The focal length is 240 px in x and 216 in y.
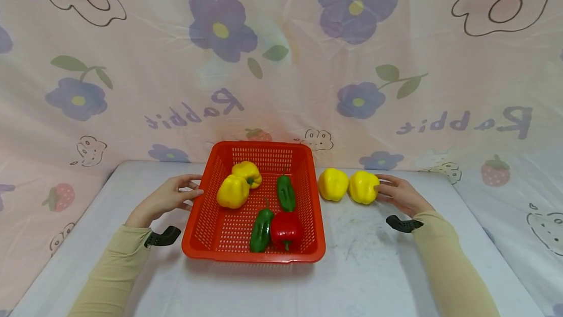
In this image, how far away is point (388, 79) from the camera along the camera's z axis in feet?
1.524

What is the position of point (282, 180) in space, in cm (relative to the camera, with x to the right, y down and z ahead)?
(0.1, 6.7, 63.9)

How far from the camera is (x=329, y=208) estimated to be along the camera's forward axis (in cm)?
62.9

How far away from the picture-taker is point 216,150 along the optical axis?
61.9 cm

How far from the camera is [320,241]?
447mm

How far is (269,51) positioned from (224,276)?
0.494m

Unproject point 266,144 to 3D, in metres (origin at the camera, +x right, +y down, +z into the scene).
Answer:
(-0.041, -0.041, 0.633)

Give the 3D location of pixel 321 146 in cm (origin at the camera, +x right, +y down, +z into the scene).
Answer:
(11.1, -3.6, 66.0)

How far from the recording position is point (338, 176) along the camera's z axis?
2.074 ft

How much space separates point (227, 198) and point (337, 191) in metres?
0.274

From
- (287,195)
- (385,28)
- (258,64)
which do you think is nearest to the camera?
(385,28)

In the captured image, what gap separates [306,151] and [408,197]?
0.264 metres

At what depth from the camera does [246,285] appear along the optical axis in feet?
1.546

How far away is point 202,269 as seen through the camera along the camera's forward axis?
1.594 ft

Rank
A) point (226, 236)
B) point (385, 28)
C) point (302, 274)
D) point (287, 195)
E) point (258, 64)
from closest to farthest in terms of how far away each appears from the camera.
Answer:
point (385, 28) → point (258, 64) → point (302, 274) → point (226, 236) → point (287, 195)

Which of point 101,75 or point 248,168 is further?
point 248,168

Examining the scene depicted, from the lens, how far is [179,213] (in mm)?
611

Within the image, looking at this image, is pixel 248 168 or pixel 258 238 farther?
pixel 248 168

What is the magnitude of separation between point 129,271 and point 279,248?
272 millimetres

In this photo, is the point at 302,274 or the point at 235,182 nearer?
the point at 302,274

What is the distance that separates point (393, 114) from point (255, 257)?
442 millimetres

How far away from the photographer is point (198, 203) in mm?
492

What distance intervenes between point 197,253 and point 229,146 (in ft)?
1.031
